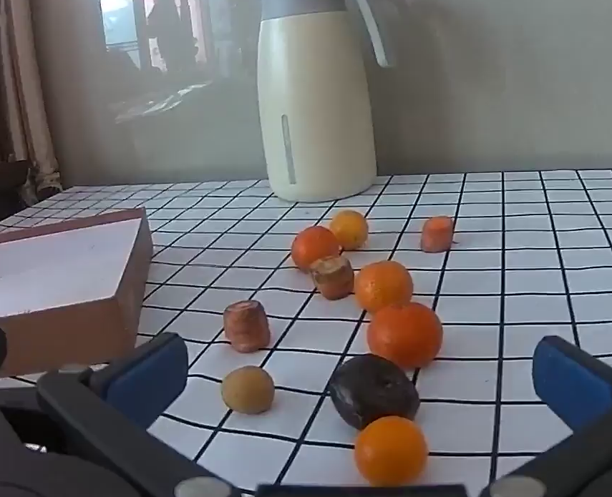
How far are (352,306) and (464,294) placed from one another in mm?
81

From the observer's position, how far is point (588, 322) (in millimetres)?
305

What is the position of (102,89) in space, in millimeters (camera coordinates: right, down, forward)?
(-354, -265, 839)

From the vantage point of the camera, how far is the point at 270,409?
28.5 cm

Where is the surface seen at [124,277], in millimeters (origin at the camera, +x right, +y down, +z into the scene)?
(-134, 23, 378)

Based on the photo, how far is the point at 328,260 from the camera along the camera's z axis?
406 mm

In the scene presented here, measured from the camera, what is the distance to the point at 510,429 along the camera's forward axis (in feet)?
0.776

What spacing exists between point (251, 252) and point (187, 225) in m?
0.137

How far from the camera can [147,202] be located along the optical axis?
2.393 feet

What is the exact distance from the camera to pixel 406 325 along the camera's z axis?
291mm

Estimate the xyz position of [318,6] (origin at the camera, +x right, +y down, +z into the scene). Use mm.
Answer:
(10, -266, 549)

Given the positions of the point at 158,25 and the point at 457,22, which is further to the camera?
the point at 158,25

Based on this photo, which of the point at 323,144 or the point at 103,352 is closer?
the point at 103,352

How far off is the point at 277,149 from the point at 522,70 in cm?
32.4

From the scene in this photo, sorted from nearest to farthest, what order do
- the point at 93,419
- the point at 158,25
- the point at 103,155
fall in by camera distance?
the point at 93,419
the point at 158,25
the point at 103,155

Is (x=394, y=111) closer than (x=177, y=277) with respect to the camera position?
No

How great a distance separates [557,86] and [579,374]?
0.608 meters

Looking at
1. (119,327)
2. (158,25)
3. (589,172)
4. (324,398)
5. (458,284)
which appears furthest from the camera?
(158,25)

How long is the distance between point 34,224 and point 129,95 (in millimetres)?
267

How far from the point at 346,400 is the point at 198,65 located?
0.644 metres

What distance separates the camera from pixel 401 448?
0.211 metres

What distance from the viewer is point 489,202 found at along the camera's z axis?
1.773 feet

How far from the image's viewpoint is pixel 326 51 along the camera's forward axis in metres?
0.563
